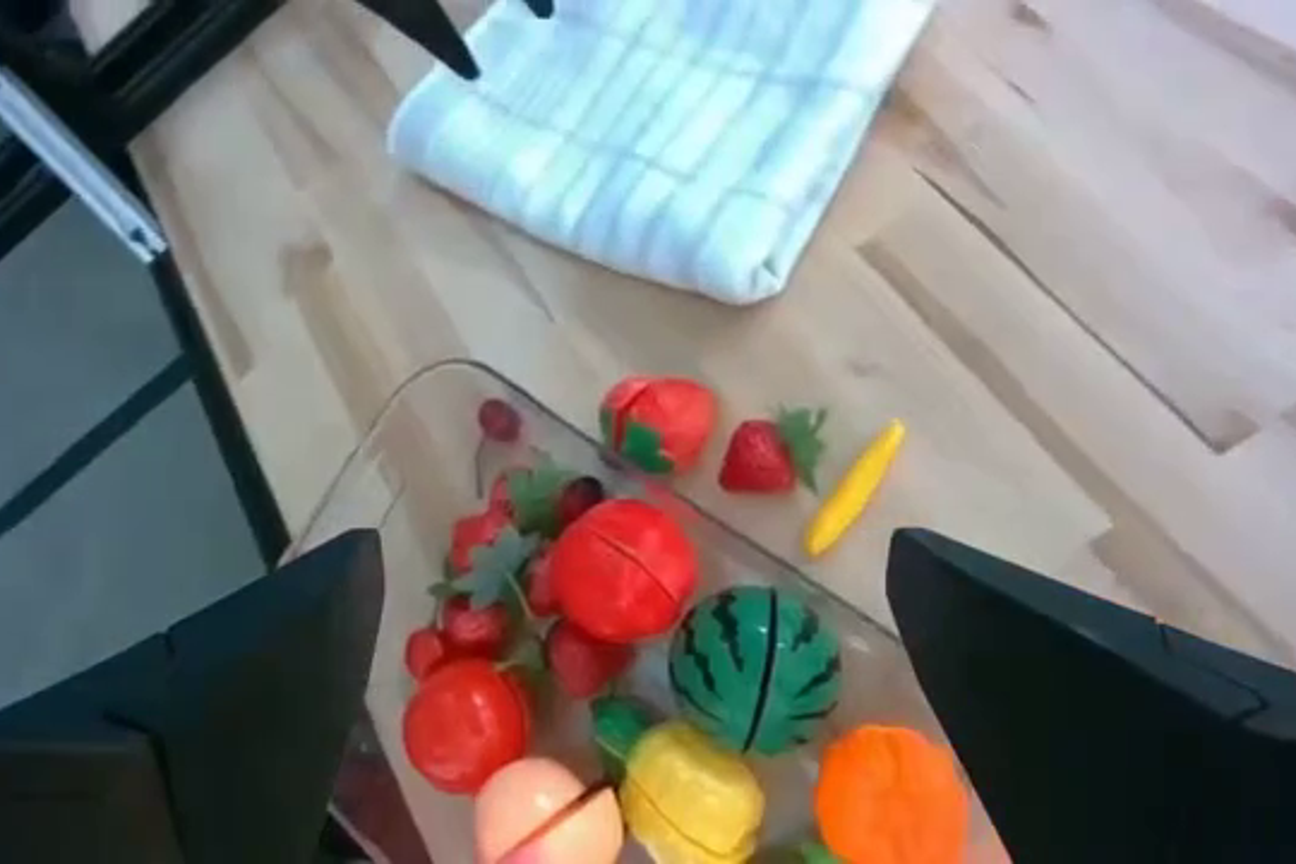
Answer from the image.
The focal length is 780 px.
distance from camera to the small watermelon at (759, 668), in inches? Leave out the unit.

10.4

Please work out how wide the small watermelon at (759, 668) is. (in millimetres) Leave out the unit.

57

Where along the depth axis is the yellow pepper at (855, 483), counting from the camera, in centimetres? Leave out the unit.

32.3

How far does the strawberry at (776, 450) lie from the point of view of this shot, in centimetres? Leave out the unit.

32.2

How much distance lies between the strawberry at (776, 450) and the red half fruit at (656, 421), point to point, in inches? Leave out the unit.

2.0

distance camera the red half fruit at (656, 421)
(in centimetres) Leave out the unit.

32.8

